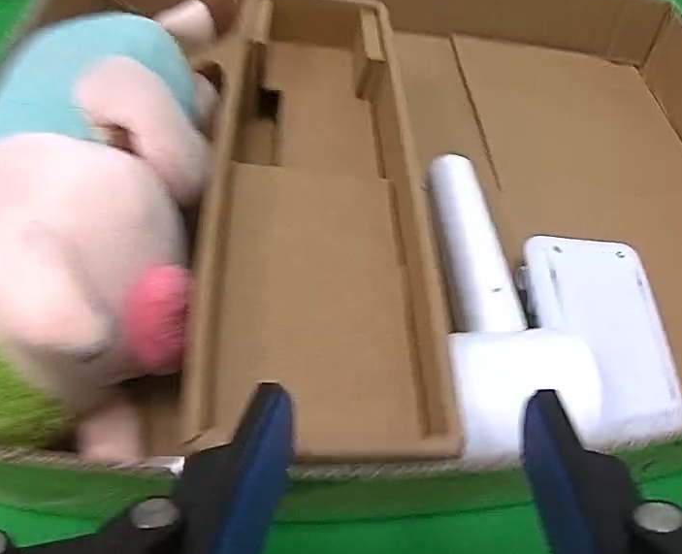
Distance from point column 554, row 407 to the cardboard insert located at column 315, row 308? Reply in plain English.
Answer:
In the real scene, the cardboard insert located at column 315, row 308 and point column 554, row 407 are separated by 11.9 cm, point to point.
How far from the camera would you say point column 94, row 194 is? Reply in plain English.
Answer:
Point column 94, row 194 is at a depth of 17.3 cm.
distance camera the pink plush pig located at column 63, row 249
Reply in plain English.
Answer:
In this image, the depth of the pink plush pig located at column 63, row 249 is roughly 15.8 cm.
